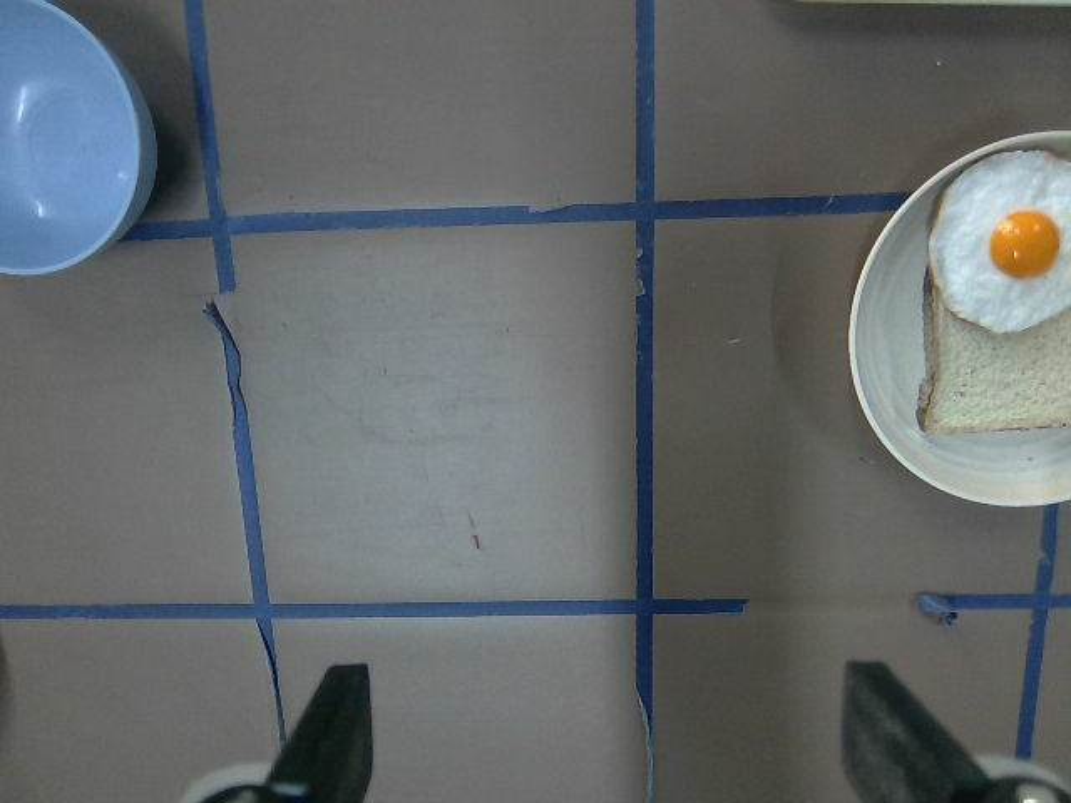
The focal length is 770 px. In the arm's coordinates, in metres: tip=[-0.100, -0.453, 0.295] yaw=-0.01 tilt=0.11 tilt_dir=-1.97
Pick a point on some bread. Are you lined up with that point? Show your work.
Bread: at (991, 380)
Where the gripper would land: (583, 393)
Gap right in the picture ≈ 0.225 m
Gap up in the picture ≈ 0.012 m
Picture right, in the arm's axes = (cos(yaw), sin(yaw)) = (cos(-0.01), sin(-0.01)) = (1.000, -0.010)
Picture up, in the arm's axes = (-sin(yaw), cos(yaw)) = (0.010, 1.000)
Move = gap right × picture right + gap up × picture up = 0.225 × (1.000, -0.010) + 0.012 × (0.010, 1.000) = (0.225, 0.010) m
Target = tip + move = (-0.100, -0.453) + (0.225, 0.010) = (0.125, -0.443) m
Distance to move = √(0.225² + 0.010²) = 0.225 m
Lined up (within 0.02 m)? 0.225 ≥ 0.02, so no
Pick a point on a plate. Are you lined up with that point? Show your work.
Plate: at (1013, 469)
Where the gripper would land: (583, 393)
Gap right in the picture ≈ 0.248 m
Gap up in the picture ≈ -0.043 m
Picture right, in the arm's axes = (cos(yaw), sin(yaw)) = (cos(-0.01), sin(-0.01)) = (1.000, -0.010)
Picture up, in the arm's axes = (-sin(yaw), cos(yaw)) = (0.010, 1.000)
Move = gap right × picture right + gap up × picture up = 0.248 × (1.000, -0.010) + (-0.043) × (0.010, 1.000) = (0.248, -0.045) m
Target = tip + move = (-0.100, -0.453) + (0.248, -0.045) = (0.148, -0.498) m
Distance to move = √(0.248² + (-0.045)²) = 0.252 m
Lined up (within 0.02 m)? 0.252 ≥ 0.02, so no
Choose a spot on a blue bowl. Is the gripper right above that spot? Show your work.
Blue bowl: at (76, 124)
Where the gripper would land: (583, 393)
Gap right in the picture ≈ -0.287 m
Gap up in the picture ≈ 0.154 m
Picture right, in the arm's axes = (cos(yaw), sin(yaw)) = (cos(-0.01), sin(-0.01)) = (1.000, -0.010)
Picture up, in the arm's axes = (-sin(yaw), cos(yaw)) = (0.010, 1.000)
Move = gap right × picture right + gap up × picture up = -0.287 × (1.000, -0.010) + 0.154 × (0.010, 1.000) = (-0.285, 0.157) m
Target = tip + move = (-0.100, -0.453) + (-0.285, 0.157) = (-0.385, -0.296) m
Distance to move = √((-0.285)² + 0.157²) = 0.325 m
Lined up (within 0.02 m)? 0.325 ≥ 0.02, so no
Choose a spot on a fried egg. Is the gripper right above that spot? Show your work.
Fried egg: at (1001, 226)
Where the gripper would land: (583, 393)
Gap right in the picture ≈ 0.214 m
Gap up in the picture ≈ 0.095 m
Picture right, in the arm's axes = (cos(yaw), sin(yaw)) = (cos(-0.01), sin(-0.01)) = (1.000, -0.010)
Picture up, in the arm's axes = (-sin(yaw), cos(yaw)) = (0.010, 1.000)
Move = gap right × picture right + gap up × picture up = 0.214 × (1.000, -0.010) + 0.095 × (0.010, 1.000) = (0.215, 0.093) m
Target = tip + move = (-0.100, -0.453) + (0.215, 0.093) = (0.115, -0.360) m
Distance to move = √(0.215² + 0.093²) = 0.234 m
Lined up (within 0.02 m)? 0.234 ≥ 0.02, so no
